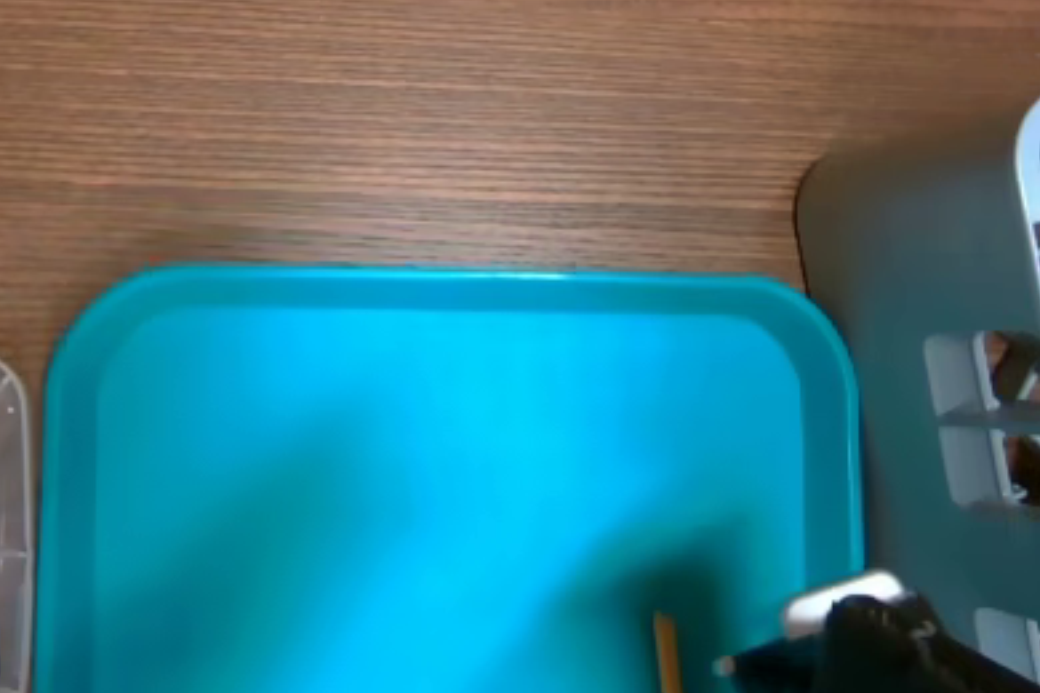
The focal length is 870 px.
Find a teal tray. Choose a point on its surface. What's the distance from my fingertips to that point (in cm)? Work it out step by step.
Where the fingertips would meet: pixel (399, 627), depth ≈ 9.5 cm
Teal tray: pixel (401, 470), depth ≈ 32.1 cm
Ahead = object depth − fingertip depth = 32.1 − 9.5 = 22.6 cm
Right of the fingertips ≈ -0.1 cm
Down from the fingertips ≈ 2.1 cm
Total distance = √(ahead² + right² + down²) = √(22.6² + (-0.1)² + 2.1²) = 22.7 cm
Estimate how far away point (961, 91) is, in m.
0.37
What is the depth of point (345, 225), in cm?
32.6
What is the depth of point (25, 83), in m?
0.31
